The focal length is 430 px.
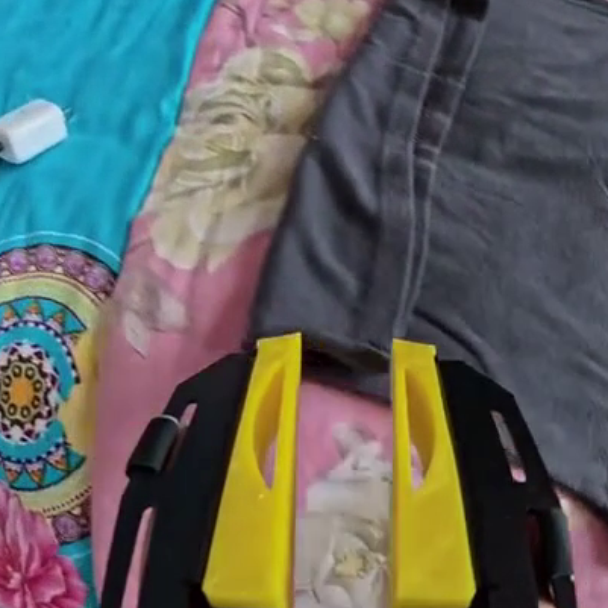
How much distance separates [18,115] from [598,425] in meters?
0.454

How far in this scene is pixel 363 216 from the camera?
0.231 m

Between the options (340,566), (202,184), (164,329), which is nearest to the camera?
(340,566)

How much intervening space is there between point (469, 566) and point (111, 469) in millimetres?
209

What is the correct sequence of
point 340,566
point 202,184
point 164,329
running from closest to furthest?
point 340,566, point 164,329, point 202,184

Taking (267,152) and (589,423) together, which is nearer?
(589,423)

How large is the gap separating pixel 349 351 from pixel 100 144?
0.242 m

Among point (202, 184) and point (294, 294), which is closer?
point (294, 294)

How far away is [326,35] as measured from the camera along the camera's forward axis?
29.7cm

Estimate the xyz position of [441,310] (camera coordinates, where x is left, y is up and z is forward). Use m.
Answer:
(-0.074, -0.003, 0.221)

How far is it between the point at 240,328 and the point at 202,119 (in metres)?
0.162

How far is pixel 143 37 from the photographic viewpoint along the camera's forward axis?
0.316 meters

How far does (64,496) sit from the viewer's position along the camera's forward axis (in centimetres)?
21.7

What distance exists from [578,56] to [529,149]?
130 millimetres

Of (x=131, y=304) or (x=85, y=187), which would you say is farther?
(x=85, y=187)

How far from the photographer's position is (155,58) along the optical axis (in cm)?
30.8

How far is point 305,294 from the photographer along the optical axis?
0.689 ft

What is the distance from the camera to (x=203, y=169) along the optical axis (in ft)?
0.868

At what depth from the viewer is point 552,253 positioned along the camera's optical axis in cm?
23.0

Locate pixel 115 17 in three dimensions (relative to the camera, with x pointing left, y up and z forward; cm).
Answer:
(17.7, 26.2, 32.5)

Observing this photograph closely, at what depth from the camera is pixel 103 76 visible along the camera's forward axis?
0.310 meters

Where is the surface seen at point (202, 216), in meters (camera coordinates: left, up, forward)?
(0.060, 0.052, 0.249)

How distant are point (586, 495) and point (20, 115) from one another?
469mm
